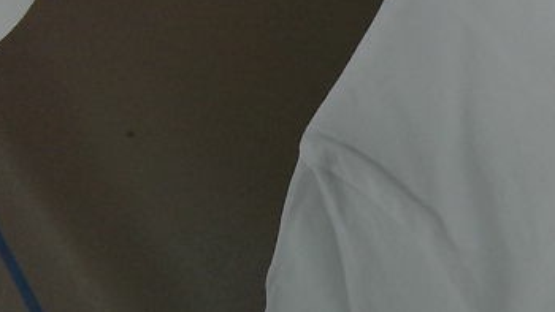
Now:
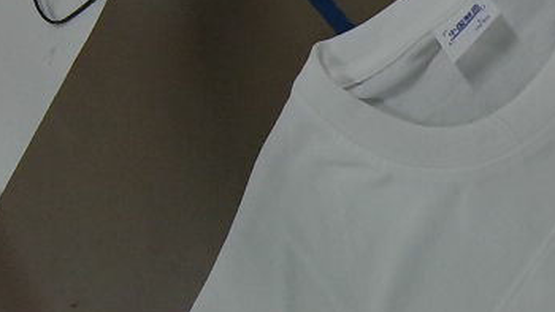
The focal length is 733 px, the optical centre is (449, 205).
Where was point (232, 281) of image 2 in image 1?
[377, 76]
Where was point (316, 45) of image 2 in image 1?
out of view
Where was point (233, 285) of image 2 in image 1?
[379, 82]
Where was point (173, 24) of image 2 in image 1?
out of view
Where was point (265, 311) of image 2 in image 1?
[427, 108]
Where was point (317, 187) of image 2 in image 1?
out of view
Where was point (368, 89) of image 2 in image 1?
out of view
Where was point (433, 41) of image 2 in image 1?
out of view
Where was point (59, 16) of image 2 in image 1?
out of view
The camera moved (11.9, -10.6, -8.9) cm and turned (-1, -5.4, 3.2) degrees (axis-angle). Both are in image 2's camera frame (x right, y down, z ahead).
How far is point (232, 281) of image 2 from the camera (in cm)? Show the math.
In image 1: (377, 76)
Lens distortion: small
With the camera's turn undone = (377, 76) rotated by (1, 5.4, -3.2) degrees = (439, 66)
Shift in y = 66 - 281 = -215 px
Pixels from centre = 66 - 205 = -139 px
Depth = (focal length * move down - pixels from centre * move ahead) / shift = (733 * (-10.6) - (-139) * (-8.9)) / (-215) = (-7769.8 - 1237.1) / (-215) = -9006.9 / (-215) = 41.9 cm
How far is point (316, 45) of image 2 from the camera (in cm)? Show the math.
In image 1: out of view, so can't triangulate
Depth by eye ≈ 37.9 cm
